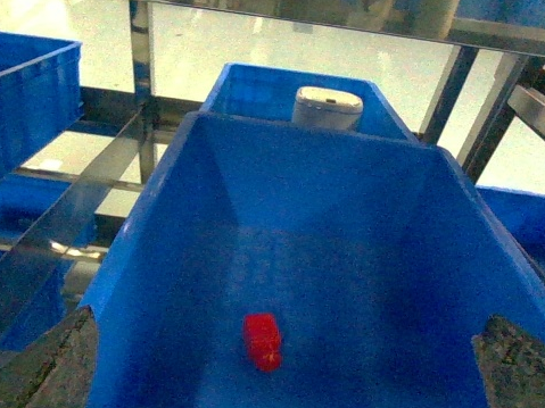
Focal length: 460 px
### Can you tell how far the deep blue bin located at (158, 172) is from the camera? Report lengths in inches.
18.3 inches

### How far apart are the deep blue bin located at (158, 172) and the spot at (5, 99) in real space, point to point? Report lengths in inches.
16.3 inches

### Tell me the distance from the viewpoint to the spot at (322, 317). Report lengths in inches.
22.2 inches

### Tell me the distance between the camera and the spot at (5, 99). Report lengths in inches.
27.8 inches

### 10 inches: is the spot at (154, 389) farther than that from the camera? Reply YES or NO.
YES

### i need the depth for the spot at (374, 289)
Report lengths in inches.
24.6 inches

### 9 inches: is the spot at (201, 384) farther than that from the camera? Reply YES or NO.
YES

